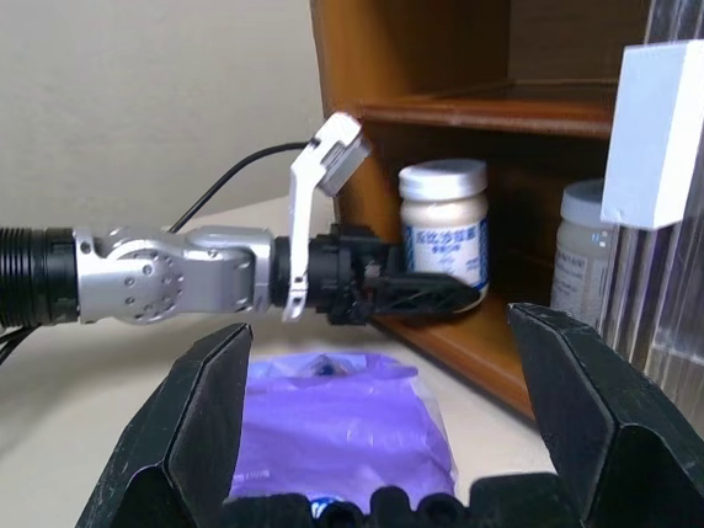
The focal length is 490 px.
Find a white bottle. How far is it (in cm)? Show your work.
Position in the image: (443, 208)
Edge pixels: (403, 229), (486, 228)
Apparent size = √((486 − 403)² + (229 − 228)²) = 83 px
True size ≈ 5.2 cm
Depth = focal length × true size / apparent size = 490 × 5.2 / 83 = 30.7 cm
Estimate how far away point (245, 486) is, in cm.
17.5
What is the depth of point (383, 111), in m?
0.32
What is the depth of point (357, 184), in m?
0.35
